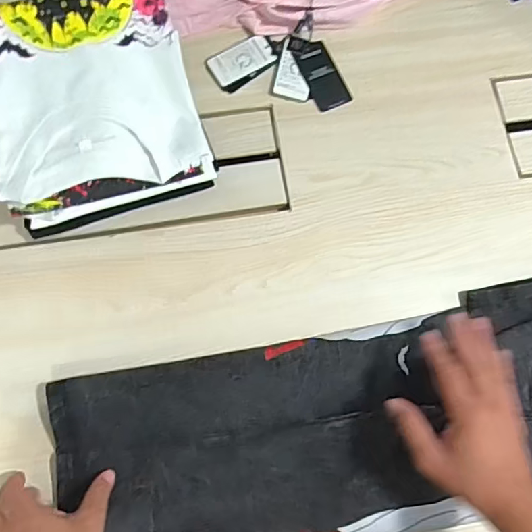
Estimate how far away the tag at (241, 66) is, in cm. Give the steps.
Edges: (212, 76), (271, 46)
Real size ≈ 9.0 cm
Size in the image = √((271 - 212)² + (76 - 46)²) = 66 px
Focal length ≈ 510 px
Distance = focal length · real size / size in the image = 510 · 9.0 / 66 = 69.5 cm
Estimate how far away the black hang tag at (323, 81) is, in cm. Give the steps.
Edges: (308, 42), (341, 105)
Real size ≈ 9.7 cm
Size in the image = √((341 - 308)² + (105 - 42)²) = 71 px
Distance = focal length · real size / size in the image = 510 · 9.7 / 71 = 69.7 cm
